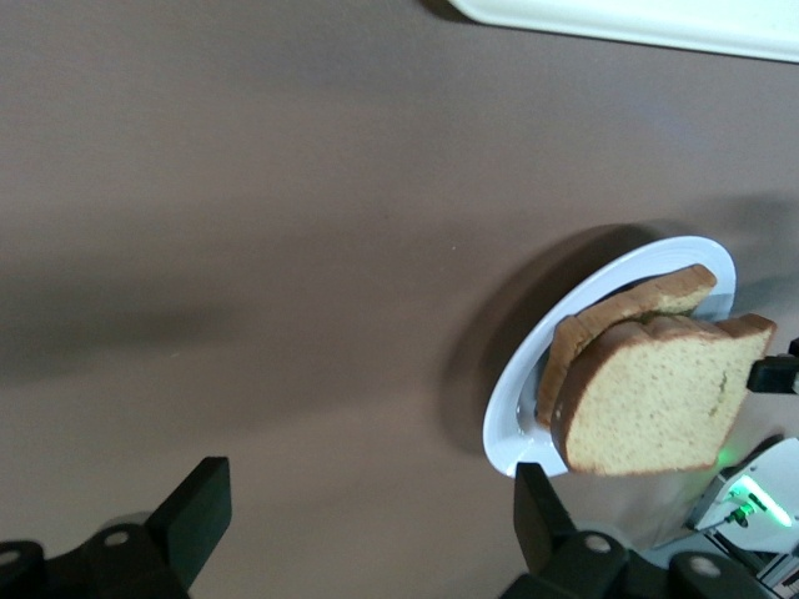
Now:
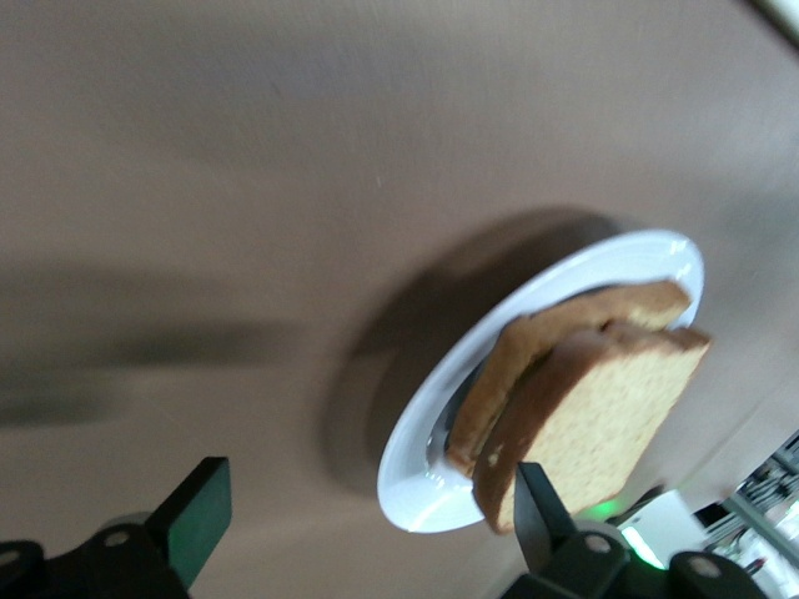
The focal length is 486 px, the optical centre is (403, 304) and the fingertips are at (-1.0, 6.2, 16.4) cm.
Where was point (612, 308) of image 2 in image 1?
[642, 299]
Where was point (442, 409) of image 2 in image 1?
[523, 386]
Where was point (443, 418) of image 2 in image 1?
[530, 392]
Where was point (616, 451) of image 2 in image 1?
[683, 421]
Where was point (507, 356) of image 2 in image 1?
[561, 345]
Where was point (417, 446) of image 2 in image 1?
[509, 413]
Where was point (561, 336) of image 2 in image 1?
[601, 326]
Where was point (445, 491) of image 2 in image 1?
[534, 446]
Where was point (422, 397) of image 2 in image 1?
[506, 378]
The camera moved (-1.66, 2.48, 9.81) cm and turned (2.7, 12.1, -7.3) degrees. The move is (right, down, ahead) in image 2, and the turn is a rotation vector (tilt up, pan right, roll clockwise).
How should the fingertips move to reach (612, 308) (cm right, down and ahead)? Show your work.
In image 1: (642, 299)
Lens distortion: small
Corrected for the turn = (642, 299) rotated by (-2.7, -12.1, 7.3) degrees = (523, 343)
Disparity in x = 523 − 612 = -89 px
Pixels from centre = 523 − 403 = 120 px
Depth = (focal length × move right − pixels from centre × move ahead) / disparity = (486 × (-1.66) − 120 × 9.81) / (-89) = (-806.76 − 1177.2) / (-89) = -1983.96 / (-89) = 22.3 cm
Right of the camera = (x − centre x) × depth / focal length = (612 − 403) × 22.3 / 486 = 9.6 cm
Down from the camera = (y − centre y) × depth / focal length = (308 − 304) × 22.3 / 486 = 0.2 cm
From the fingertips = (right, down, depth) − fingertips = (9.6, 0.2, 22.3) − (-1.0, 6.2, 16.4) = (10.6, -6.0, 5.9) cm
Is that point where the fingertips would close? no
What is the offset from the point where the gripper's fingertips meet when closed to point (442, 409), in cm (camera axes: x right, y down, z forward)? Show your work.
In image 1: (523, 386)
Lens distortion: small
Corrected for the turn = (523, 386) rotated by (-2.7, -12.1, 7.3) degrees = (406, 415)
Disparity in x = 406 − 442 = -36 px
Pixels from centre = 406 − 403 = 3 px
Depth = (focal length × move right − pixels from centre × move ahead) / disparity = (486 × (-1.66) − 3 × 9.81) / (-36) = (-806.76 − 29.43) / (-36) = -836.19 / (-36) = 23.2 cm
Right of the camera = (x − centre x) × depth / focal length = (442 − 403) × 23.2 / 486 = 1.9 cm
Down from the camera = (y − centre y) × depth / focal length = (409 − 304) × 23.2 / 486 = 5.0 cm
From the fingertips = (right, down, depth) − fingertips = (1.9, 5.0, 23.2) − (-1.0, 6.2, 16.4) = (2.9, -1.2, 6.8) cm
Is that point where the fingertips would close? no
